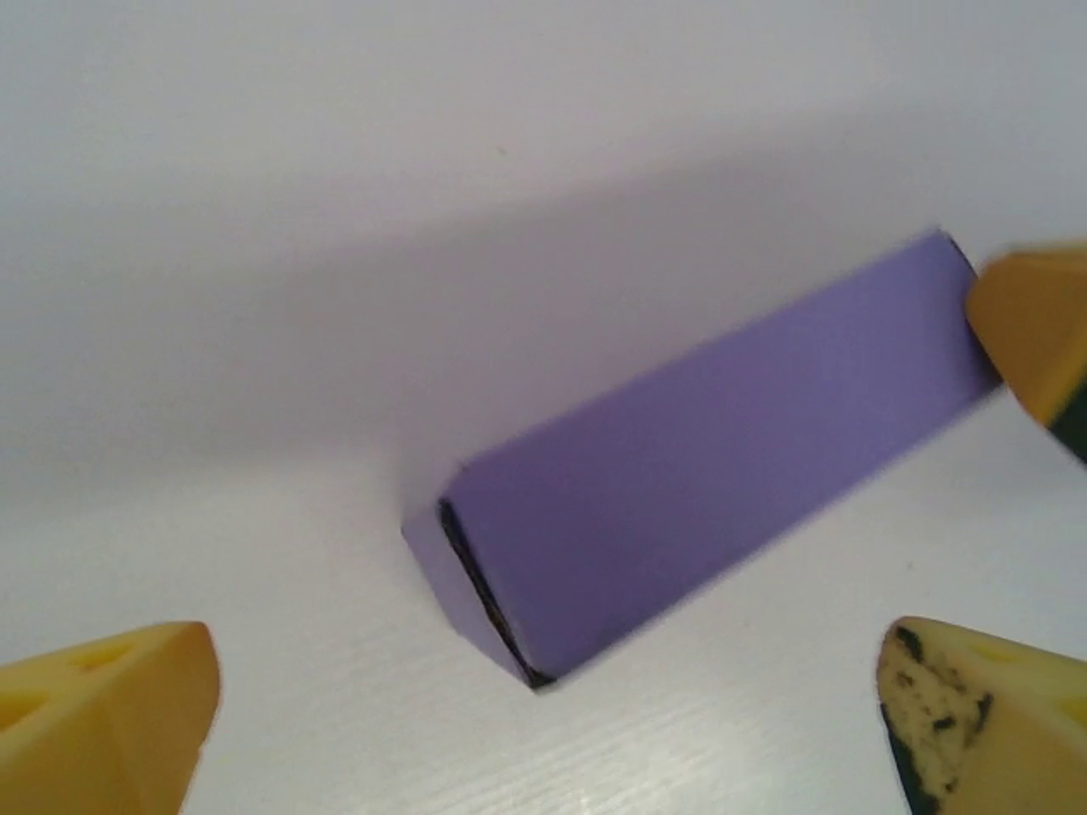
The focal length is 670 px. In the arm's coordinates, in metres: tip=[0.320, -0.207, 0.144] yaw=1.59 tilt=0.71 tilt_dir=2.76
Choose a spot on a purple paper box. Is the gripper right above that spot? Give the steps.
Purple paper box: at (590, 522)
Spot straight below the gripper: (502, 627)
Gap right in the image ≈ 0.016 m
Gap up in the image ≈ 0.019 m
Image right, in the arm's axes = (cos(yaw), sin(yaw)) = (cos(1.59), sin(1.59)) = (-0.019, 1.000)
Image up, in the arm's axes = (-sin(yaw), cos(yaw)) = (-1.000, -0.019)
Move = gap right × image right + gap up × image up = 0.016 × (-0.019, 1.000) + 0.019 × (-1.000, -0.019) = (-0.019, 0.016) m
Goal = tip + move = (0.320, -0.207) + (-0.019, 0.016) = (0.301, -0.191) m
Distance to move = √((-0.019)² + 0.016²) = 0.025 m
Lined up (within 0.02 m)? 0.025 ≥ 0.02, so no
